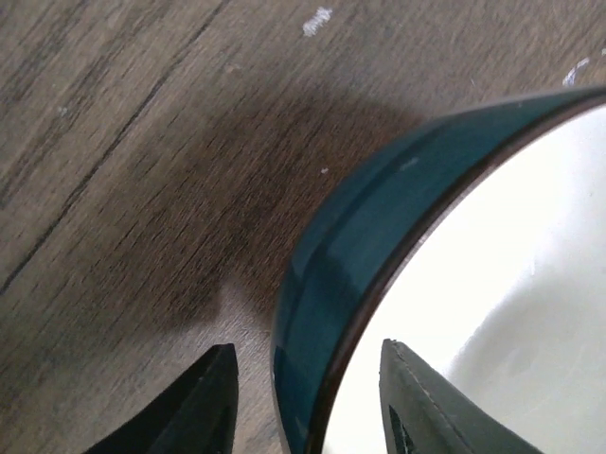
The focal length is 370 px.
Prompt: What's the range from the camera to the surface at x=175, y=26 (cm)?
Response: 8.7

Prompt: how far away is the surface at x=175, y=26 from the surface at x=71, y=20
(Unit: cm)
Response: 2.2

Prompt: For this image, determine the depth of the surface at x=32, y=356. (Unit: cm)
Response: 9.6

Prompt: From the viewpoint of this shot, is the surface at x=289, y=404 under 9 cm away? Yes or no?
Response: yes

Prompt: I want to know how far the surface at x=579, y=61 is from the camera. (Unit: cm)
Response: 12.6

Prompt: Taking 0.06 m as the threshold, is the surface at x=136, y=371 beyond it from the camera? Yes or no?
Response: yes

